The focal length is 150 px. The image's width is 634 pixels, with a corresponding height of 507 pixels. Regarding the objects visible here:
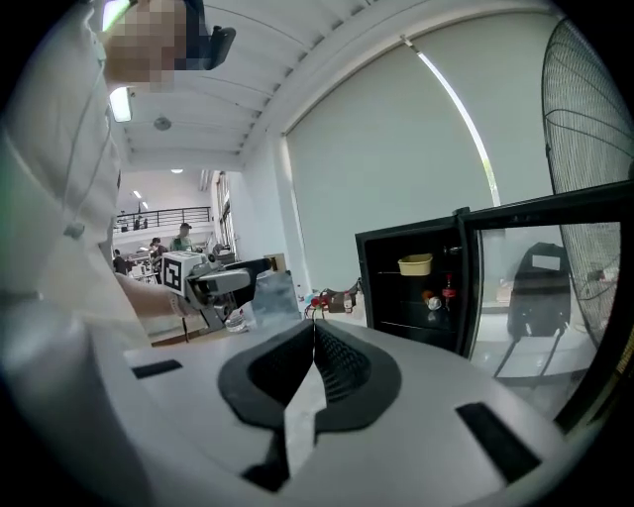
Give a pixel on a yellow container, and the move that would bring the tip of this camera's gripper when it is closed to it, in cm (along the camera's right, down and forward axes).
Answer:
(415, 264), offset (33.3, -0.5, 33.8)

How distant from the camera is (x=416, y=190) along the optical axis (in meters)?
0.878

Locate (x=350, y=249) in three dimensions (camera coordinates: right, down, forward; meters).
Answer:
(0.305, -0.015, 1.375)

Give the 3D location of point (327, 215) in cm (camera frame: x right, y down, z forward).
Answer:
(10.2, -36.3, 151.0)

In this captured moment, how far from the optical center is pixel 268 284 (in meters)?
1.495

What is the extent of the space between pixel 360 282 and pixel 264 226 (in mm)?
1563

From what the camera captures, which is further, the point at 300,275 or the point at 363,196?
the point at 300,275

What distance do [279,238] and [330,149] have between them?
1.158 m

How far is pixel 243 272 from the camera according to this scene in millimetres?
215

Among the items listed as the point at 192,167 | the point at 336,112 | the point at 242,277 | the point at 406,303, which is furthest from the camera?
the point at 192,167

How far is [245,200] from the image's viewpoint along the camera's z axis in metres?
2.527

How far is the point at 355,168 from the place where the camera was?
3.883 ft

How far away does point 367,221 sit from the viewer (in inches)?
47.51

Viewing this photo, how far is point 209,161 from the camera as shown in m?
2.058

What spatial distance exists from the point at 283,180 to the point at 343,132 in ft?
3.026

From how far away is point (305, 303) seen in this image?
166.9 centimetres

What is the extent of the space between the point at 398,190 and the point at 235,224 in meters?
3.355

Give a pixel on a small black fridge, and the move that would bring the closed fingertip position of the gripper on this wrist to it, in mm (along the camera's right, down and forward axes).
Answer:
[410,288], offset (477, 140, 566)

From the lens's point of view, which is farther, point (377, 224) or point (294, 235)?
point (294, 235)
